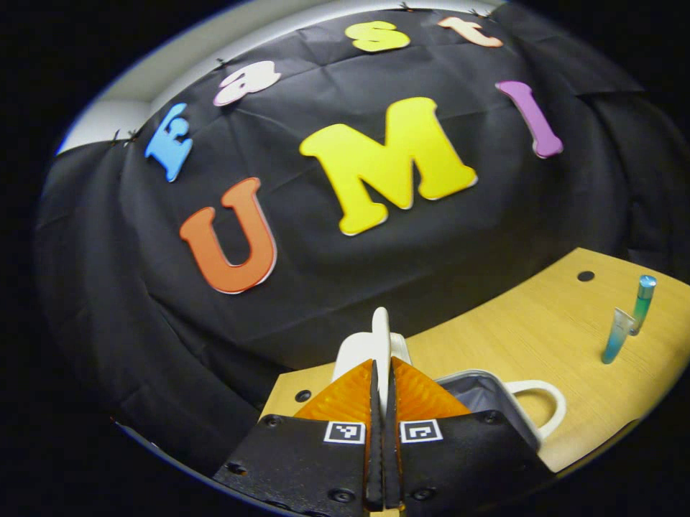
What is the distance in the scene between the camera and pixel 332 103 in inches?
17.22

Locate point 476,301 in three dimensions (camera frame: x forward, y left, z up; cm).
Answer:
(52.6, -34.9, -13.2)

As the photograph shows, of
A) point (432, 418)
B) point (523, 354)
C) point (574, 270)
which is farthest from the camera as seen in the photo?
point (574, 270)

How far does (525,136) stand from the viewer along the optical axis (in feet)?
1.277

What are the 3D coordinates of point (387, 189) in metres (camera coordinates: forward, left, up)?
(0.475, -0.088, 0.174)

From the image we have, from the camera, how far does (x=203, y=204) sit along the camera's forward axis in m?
0.533

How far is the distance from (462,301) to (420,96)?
62.0 centimetres

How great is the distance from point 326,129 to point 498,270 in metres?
0.591

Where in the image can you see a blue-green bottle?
[642, 296]

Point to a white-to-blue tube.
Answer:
(617, 336)

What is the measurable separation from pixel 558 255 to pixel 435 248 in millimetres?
436

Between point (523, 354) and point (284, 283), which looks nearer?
point (523, 354)

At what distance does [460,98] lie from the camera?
15.20 inches

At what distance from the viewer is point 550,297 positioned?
1.252 ft

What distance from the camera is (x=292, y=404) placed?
1.474 ft

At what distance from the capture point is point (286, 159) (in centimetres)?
49.0

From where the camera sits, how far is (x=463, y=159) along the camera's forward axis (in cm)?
43.3

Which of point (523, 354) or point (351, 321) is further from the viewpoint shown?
point (351, 321)

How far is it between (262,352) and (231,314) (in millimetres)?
161
